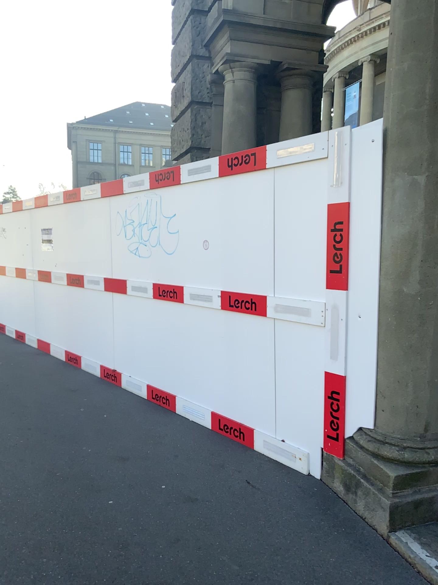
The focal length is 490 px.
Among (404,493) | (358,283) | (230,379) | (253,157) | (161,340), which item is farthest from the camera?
(161,340)

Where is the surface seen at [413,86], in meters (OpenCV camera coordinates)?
(0.98, -1.00, 2.44)

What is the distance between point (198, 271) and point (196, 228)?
1.14 ft

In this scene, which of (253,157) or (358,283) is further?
(253,157)

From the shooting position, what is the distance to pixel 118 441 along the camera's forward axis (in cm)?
365

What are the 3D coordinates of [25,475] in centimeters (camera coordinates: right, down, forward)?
(-124, 121, 312)

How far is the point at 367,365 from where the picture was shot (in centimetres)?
274

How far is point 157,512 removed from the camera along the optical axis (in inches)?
107

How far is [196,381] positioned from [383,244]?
207 centimetres

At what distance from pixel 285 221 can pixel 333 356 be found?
3.01 feet

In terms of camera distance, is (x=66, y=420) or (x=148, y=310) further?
(x=148, y=310)

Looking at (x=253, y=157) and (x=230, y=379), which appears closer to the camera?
(x=253, y=157)

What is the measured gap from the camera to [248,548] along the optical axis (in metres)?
2.37

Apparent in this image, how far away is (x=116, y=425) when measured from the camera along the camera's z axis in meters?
3.95

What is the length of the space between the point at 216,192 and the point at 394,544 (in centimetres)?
251

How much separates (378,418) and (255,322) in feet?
3.51

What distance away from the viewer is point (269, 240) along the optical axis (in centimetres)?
327

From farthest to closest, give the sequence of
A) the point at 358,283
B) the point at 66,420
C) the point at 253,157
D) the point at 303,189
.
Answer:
the point at 66,420, the point at 253,157, the point at 303,189, the point at 358,283

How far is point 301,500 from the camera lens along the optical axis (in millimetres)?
2811

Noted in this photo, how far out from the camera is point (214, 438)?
3719 mm

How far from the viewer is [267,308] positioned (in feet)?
10.9

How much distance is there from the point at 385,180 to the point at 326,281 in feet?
2.16

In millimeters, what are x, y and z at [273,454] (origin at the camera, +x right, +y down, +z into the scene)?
(386, 1168, 3365)
